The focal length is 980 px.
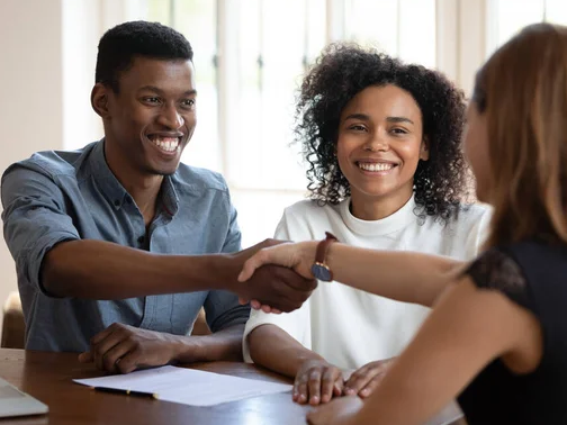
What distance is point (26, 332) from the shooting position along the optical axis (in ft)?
8.92

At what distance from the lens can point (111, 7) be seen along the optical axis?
4.95m

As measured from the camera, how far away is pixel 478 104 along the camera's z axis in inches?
56.0

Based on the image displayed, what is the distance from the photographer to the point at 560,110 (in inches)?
52.3

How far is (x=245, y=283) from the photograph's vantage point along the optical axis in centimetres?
222

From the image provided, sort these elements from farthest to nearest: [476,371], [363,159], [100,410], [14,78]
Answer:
[14,78] → [363,159] → [100,410] → [476,371]

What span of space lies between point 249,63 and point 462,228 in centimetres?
256

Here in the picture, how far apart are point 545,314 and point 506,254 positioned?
91 mm

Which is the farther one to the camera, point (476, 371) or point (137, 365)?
point (137, 365)

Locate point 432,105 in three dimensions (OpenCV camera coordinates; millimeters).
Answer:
(430, -310, 2841)

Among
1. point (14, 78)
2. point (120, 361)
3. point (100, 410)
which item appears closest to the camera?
point (100, 410)

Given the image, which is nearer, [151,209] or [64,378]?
[64,378]

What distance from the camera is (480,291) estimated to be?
4.10 ft

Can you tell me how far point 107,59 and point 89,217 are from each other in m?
0.50

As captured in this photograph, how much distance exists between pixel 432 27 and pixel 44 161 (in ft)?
8.89

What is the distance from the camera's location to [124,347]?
2135mm

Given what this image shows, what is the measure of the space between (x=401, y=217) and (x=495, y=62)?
52.4 inches

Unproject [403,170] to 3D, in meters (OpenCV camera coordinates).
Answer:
(0.33, -0.12, 2.73)

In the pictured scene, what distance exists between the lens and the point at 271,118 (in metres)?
5.05

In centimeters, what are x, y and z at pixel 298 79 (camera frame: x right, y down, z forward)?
(8, -66, 487)

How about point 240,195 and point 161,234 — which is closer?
point 161,234

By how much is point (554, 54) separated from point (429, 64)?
3.51 metres

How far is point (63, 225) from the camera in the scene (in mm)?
2368
